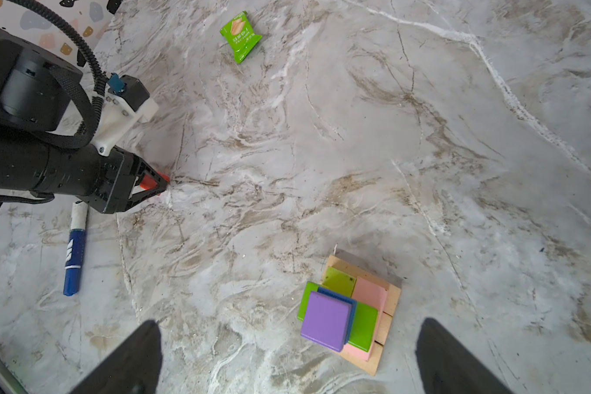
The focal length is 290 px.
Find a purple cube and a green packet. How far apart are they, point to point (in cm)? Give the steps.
Purple cube: pixel (323, 327), depth ≈ 20.5 cm
Green packet: pixel (239, 34), depth ≈ 46.8 cm
Difference in the image plane ≈ 32.0 cm
Depth difference = 46.8 − 20.5 = 26.3 cm
Straight-line distance = √(difference in the image plane² + depth difference²) = √(32.0² + 26.3²) = 41.4 cm
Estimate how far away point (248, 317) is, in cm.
32.9
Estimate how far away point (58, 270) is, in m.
0.448
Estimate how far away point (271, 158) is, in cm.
39.0
